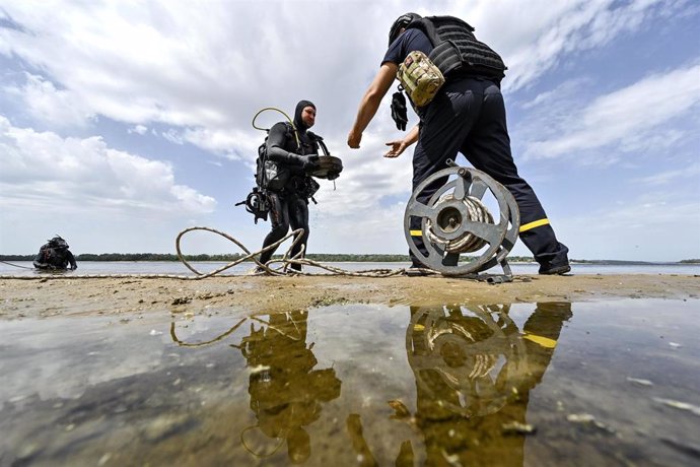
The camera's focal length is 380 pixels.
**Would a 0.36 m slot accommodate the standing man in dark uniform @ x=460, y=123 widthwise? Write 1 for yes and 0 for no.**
0

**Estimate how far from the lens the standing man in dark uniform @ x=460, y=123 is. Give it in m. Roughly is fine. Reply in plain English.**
The range from the camera to the standing man in dark uniform @ x=460, y=123 is 1.8 m.

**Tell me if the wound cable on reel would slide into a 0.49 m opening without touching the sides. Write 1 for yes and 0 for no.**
1

